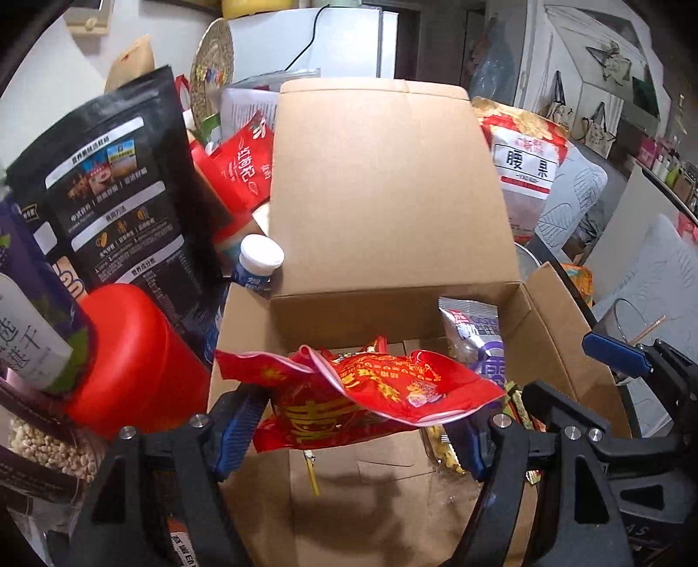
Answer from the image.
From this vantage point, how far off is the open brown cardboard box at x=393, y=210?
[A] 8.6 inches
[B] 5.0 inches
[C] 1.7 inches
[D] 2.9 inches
[A] 8.6 inches
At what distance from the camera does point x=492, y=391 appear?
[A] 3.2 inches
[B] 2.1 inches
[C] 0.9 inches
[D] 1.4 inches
[A] 3.2 inches
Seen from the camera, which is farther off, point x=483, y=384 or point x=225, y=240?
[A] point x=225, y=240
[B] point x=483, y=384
[A] point x=225, y=240
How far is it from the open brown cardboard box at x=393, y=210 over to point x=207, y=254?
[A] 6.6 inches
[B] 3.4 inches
[A] 6.6 inches
